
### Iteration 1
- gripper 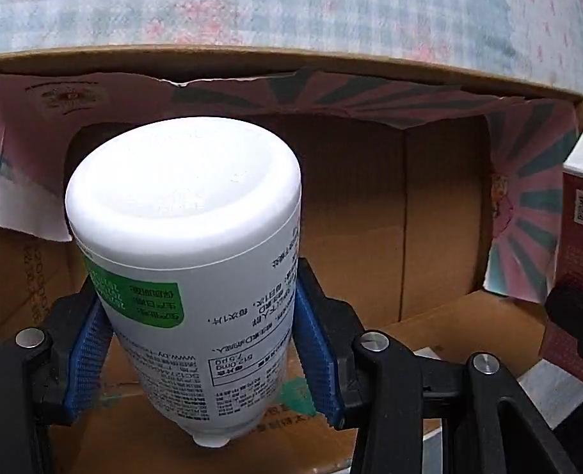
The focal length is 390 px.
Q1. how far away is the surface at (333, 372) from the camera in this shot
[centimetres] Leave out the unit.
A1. 8.1

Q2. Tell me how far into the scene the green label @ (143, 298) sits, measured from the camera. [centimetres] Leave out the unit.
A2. 7.4

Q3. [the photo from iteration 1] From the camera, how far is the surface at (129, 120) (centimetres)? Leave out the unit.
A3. 16.3


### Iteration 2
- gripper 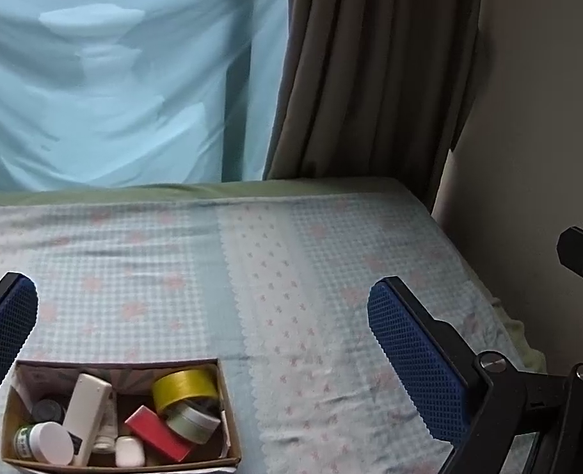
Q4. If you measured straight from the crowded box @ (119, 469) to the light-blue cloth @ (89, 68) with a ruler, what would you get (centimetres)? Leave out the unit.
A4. 98.7

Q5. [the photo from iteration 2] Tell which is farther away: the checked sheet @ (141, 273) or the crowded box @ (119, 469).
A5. checked sheet

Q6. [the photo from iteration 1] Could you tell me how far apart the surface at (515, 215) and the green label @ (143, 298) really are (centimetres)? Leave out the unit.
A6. 27.4

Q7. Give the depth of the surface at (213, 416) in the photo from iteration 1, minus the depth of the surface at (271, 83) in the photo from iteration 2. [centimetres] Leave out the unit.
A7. -99.4

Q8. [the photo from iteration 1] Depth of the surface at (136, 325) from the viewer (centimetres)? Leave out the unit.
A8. 8.2

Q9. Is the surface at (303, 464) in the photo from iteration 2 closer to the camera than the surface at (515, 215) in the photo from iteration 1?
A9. Nope.

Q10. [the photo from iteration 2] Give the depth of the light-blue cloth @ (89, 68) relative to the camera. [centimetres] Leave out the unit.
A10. 91.4

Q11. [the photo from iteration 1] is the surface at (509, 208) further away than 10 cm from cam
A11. Yep.

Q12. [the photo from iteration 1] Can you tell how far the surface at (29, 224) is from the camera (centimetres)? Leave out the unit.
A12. 12.7

